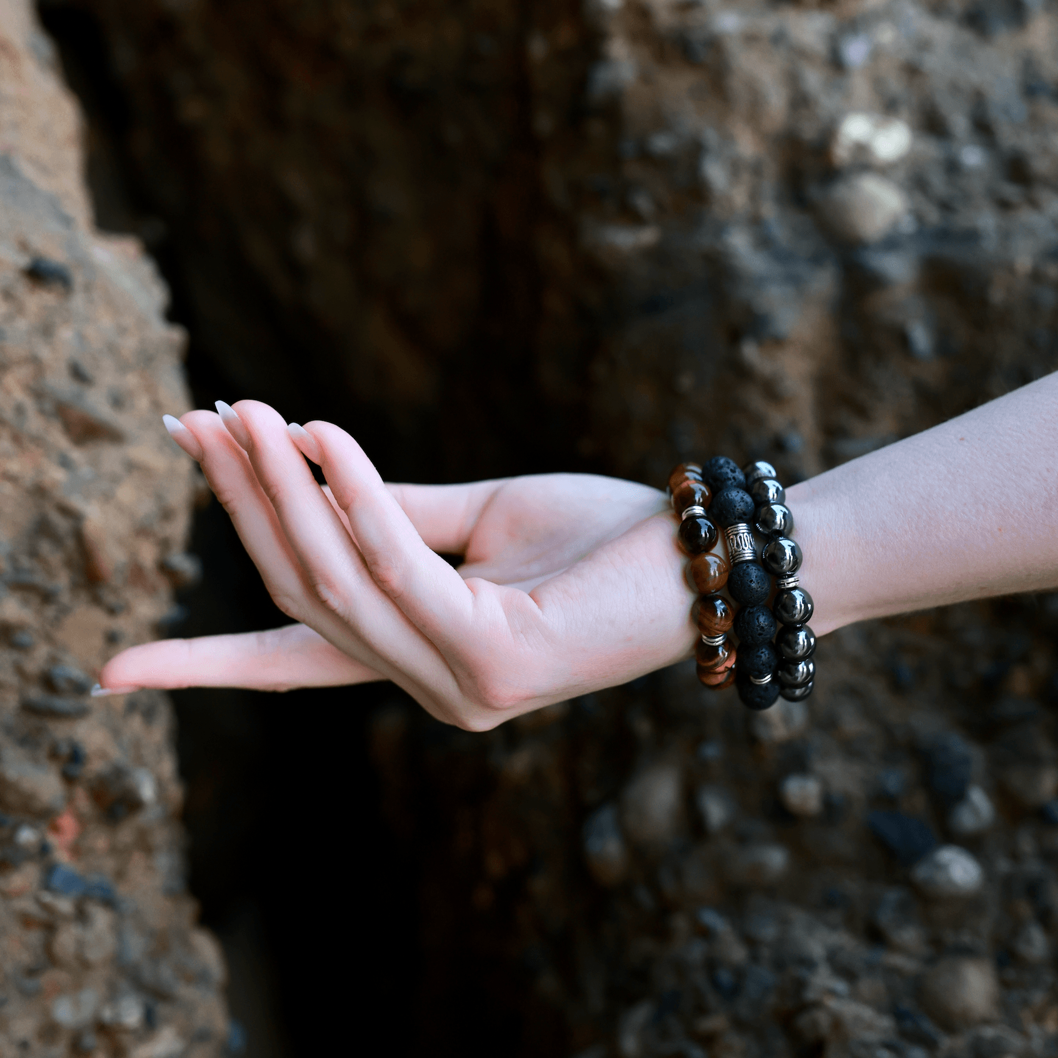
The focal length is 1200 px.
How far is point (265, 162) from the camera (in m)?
0.696
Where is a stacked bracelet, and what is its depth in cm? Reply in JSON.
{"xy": [745, 581], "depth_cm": 33.7}
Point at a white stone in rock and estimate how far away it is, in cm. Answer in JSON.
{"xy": [865, 207], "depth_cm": 52.2}
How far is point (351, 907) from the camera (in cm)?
69.9
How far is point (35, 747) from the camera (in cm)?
40.5
